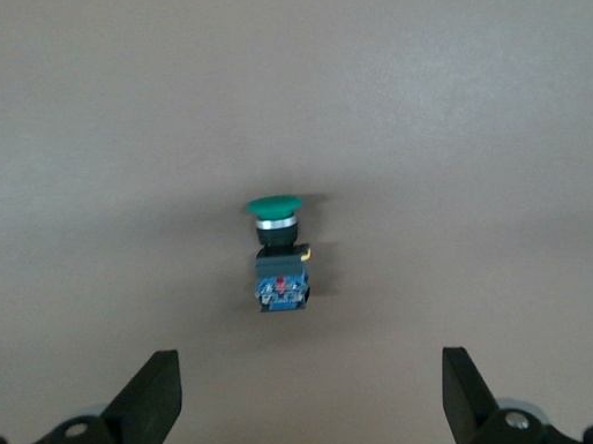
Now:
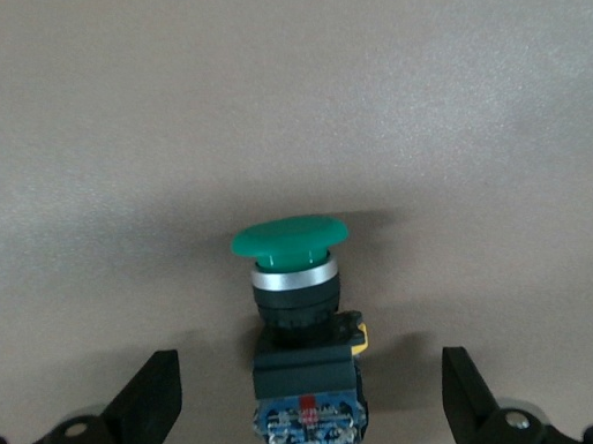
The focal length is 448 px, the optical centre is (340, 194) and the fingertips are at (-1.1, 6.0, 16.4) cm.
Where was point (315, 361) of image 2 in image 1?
[284, 262]
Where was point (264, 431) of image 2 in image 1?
[259, 295]
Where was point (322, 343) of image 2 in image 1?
[288, 253]
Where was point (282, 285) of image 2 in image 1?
[269, 226]
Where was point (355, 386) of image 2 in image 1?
[303, 274]
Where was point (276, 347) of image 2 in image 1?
[265, 255]
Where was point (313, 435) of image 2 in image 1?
[282, 296]
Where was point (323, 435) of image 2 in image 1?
[286, 296]
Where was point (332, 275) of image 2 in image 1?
[294, 222]
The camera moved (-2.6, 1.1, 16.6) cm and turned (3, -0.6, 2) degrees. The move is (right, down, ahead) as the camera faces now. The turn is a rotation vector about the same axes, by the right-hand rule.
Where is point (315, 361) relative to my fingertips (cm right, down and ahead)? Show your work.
In image 1: (284, 262)
Lens distortion: small
Corrected for the turn = (284, 262) rotated by (-3, 0.6, -2) degrees = (291, 288)
Shift in y = 288 - 361 = -73 px
Pixels from centre = 288 - 194 = 94 px
Depth = (focal length · move down - pixels from centre · move ahead) / shift = (448 · 1.1 - 94 · 16.6) / (-73) = (492.8 - 1560.4) / (-73) = -1067.6 / (-73) = 14.6 cm
Right of the camera = (x - centre x) · depth / focal length = (315 - 340) · 14.6 / 448 = -0.8 cm
Down from the camera = (y - centre y) · depth / focal length = (361 - 194) · 14.6 / 448 = 5.4 cm
From the fingertips = (right, down, depth) - fingertips = (-0.8, 5.4, 14.6) - (-1.1, 6.0, 16.4) = (0.3, -0.6, -1.8) cm
Between the fingers? yes
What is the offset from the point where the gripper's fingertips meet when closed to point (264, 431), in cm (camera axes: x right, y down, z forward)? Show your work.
In image 1: (259, 295)
Lens distortion: small
Corrected for the turn = (259, 295) rotated by (-3, 0.6, -2) degrees = (267, 322)
Shift in y = 322 - 431 = -109 px
Pixels from centre = 322 - 194 = 128 px
Depth = (focal length · move down - pixels from centre · move ahead) / shift = (448 · 1.1 - 128 · 16.6) / (-109) = (492.8 - 2124.8) / (-109) = -1632 / (-109) = 15.0 cm
Right of the camera = (x - centre x) · depth / focal length = (264 - 340) · 15.0 / 448 = -2.5 cm
Down from the camera = (y - centre y) · depth / focal length = (431 - 194) · 15.0 / 448 = 7.9 cm
From the fingertips = (right, down, depth) - fingertips = (-2.5, 7.9, 15.0) - (-1.1, 6.0, 16.4) = (-1.4, 1.9, -1.4) cm
Between the fingers? no
